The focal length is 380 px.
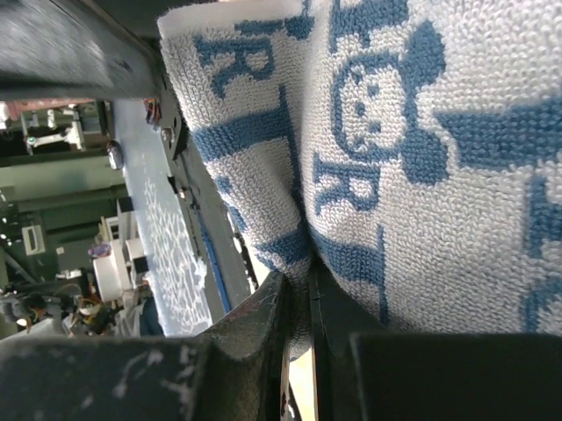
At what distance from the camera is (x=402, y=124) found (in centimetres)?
7.9

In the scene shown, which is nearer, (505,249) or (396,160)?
(505,249)

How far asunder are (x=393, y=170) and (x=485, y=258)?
0.092 ft

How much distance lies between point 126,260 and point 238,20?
0.891 m

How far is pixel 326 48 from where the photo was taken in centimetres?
9.6

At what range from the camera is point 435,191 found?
7.3cm

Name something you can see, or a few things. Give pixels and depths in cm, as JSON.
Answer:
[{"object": "towel", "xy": [504, 158], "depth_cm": 5.8}]

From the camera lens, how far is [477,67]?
0.059 metres

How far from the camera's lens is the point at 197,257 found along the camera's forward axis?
340mm

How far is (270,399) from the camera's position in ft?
0.248

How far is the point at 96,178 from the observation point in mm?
4512

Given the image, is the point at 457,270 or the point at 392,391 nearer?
the point at 392,391

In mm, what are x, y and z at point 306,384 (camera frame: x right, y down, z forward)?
(14, 94, 204)

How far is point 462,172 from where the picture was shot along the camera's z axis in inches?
2.63

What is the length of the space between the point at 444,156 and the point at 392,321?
0.147 feet

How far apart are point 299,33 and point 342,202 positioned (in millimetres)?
49

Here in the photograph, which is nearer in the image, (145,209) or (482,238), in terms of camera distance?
(482,238)

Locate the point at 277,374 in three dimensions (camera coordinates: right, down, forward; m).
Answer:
(-0.001, 0.037, 0.086)
